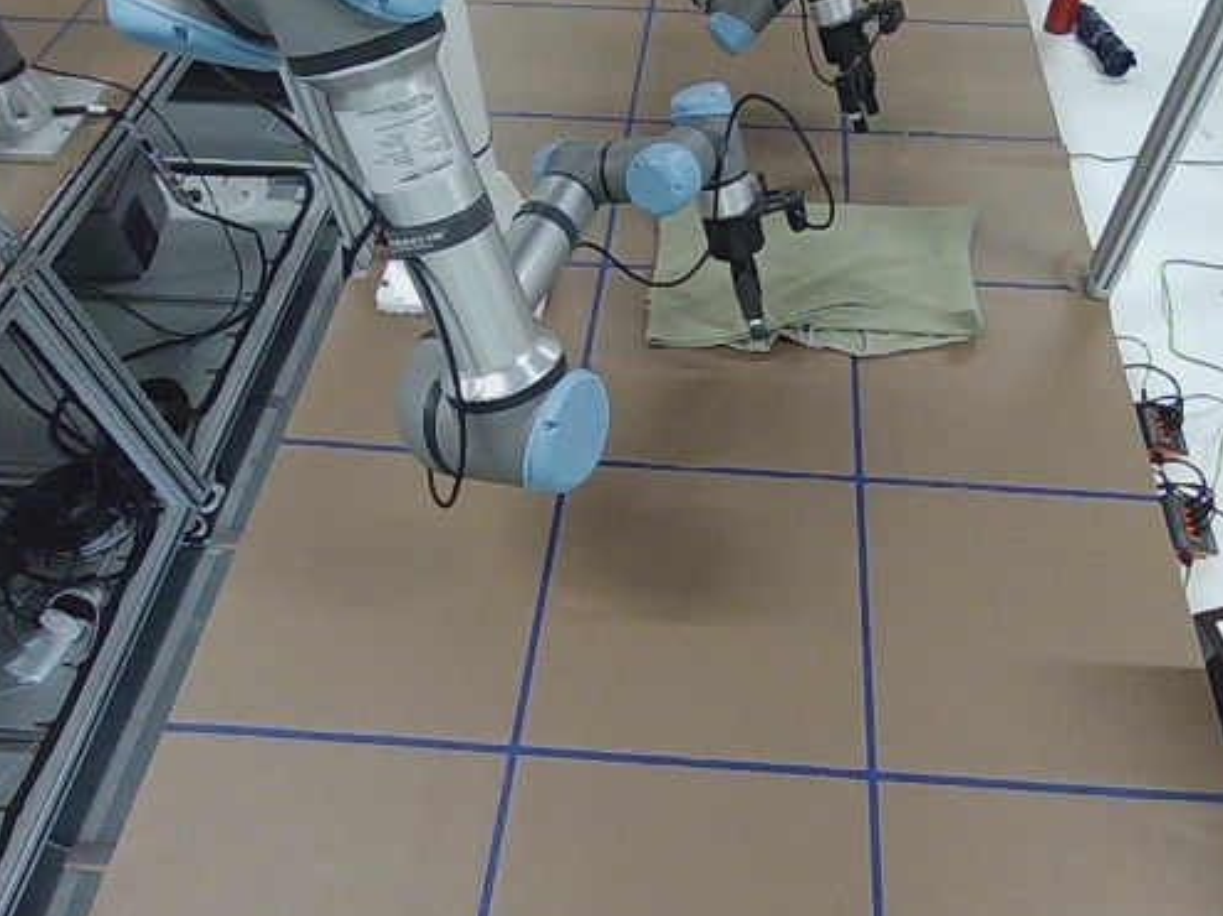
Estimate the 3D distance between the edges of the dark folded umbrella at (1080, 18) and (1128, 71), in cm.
20.0
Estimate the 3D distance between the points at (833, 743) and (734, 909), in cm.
20.8
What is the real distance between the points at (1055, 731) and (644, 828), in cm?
47.5
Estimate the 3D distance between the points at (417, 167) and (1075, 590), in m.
0.902
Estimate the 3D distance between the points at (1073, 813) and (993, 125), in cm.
127.6
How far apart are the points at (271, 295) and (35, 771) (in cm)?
128.5
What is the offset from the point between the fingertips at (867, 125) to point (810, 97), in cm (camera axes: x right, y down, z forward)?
-6.9, -13.7, 20.9
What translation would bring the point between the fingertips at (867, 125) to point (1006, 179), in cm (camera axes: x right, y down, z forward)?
25.9, 7.0, 6.6
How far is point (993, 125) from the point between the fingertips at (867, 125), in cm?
31.6
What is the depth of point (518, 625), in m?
1.115
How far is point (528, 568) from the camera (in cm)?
115.5
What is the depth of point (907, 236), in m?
1.515
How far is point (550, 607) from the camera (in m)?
1.127
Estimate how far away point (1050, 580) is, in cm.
115.0
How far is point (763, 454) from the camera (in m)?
1.265
